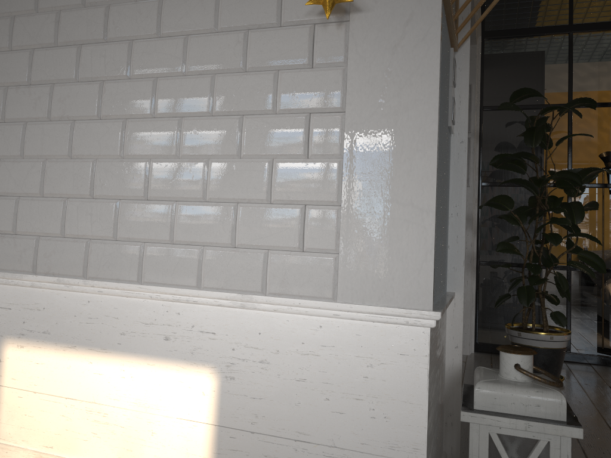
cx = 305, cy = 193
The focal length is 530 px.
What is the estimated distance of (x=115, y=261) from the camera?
1517 millimetres

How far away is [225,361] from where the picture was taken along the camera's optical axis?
140 cm

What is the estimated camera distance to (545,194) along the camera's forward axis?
137 inches

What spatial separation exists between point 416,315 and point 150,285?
734 mm

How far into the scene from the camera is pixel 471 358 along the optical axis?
3.56 metres

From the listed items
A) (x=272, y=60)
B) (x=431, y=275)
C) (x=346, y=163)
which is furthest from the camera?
(x=272, y=60)

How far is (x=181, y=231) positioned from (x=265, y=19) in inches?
24.6

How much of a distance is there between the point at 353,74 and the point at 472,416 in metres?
0.93

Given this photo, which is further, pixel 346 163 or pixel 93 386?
pixel 93 386

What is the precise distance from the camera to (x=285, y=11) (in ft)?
4.66

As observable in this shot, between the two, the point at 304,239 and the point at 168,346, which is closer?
the point at 304,239

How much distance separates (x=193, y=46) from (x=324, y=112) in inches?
17.6

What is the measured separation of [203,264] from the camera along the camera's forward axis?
143 centimetres

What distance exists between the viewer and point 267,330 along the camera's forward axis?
1375 mm

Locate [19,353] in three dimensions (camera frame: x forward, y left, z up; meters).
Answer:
(1.63, 0.88, -0.50)

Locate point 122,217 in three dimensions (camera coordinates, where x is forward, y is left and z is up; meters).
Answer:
(1.52, 0.53, -0.07)

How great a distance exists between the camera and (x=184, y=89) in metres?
1.50

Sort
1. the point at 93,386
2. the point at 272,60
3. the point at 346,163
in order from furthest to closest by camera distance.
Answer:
the point at 93,386, the point at 272,60, the point at 346,163

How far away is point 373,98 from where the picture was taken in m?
1.32

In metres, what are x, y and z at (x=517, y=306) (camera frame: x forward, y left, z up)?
(3.74, -1.50, -0.81)

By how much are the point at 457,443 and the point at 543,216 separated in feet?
7.05

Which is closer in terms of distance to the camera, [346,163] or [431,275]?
[431,275]

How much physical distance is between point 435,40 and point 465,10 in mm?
670
